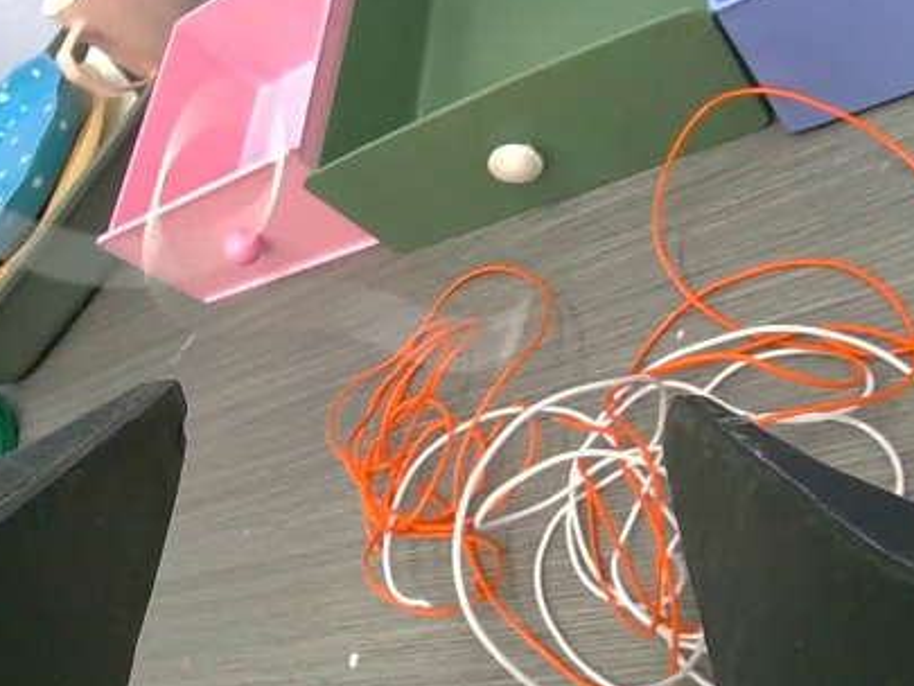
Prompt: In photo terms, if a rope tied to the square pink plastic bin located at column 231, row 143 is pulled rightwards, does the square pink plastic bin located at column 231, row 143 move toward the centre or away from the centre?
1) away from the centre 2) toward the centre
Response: 2) toward the centre

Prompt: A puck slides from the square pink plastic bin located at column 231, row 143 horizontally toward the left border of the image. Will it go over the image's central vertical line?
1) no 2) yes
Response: 1) no

